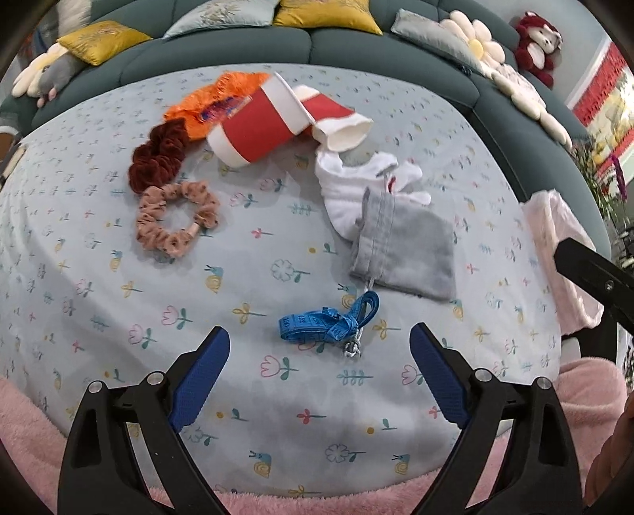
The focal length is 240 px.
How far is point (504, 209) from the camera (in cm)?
25.1
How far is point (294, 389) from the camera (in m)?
0.139
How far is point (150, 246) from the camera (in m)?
0.151
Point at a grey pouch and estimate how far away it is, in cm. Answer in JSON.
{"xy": [408, 246], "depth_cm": 18.3}
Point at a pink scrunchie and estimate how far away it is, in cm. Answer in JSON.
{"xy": [174, 222], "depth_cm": 17.7}
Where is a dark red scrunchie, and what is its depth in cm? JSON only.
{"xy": [159, 155], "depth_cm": 18.1}
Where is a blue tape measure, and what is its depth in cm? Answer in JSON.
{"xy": [325, 323], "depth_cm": 14.8}
